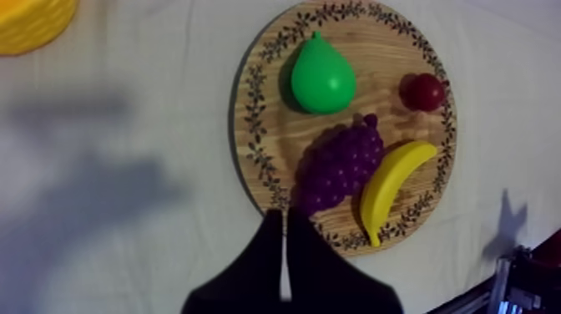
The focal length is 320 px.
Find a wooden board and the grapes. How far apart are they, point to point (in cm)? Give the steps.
Wooden board: pixel (259, 125), depth ≈ 34.7 cm
Grapes: pixel (341, 163), depth ≈ 32.5 cm
Offset across the image ≈ 9.4 cm
Depth offset = 34.7 − 32.5 = 2.2 cm
Total distance = √(offset across the image² + depth offset²) = √(9.4² + 2.2²) = 9.7 cm
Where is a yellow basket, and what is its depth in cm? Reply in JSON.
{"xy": [29, 22], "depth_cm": 19.7}
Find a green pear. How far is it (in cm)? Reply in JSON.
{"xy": [322, 78], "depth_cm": 31.7}
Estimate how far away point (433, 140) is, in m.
0.43
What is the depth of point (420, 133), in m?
0.42
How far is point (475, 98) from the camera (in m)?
0.47
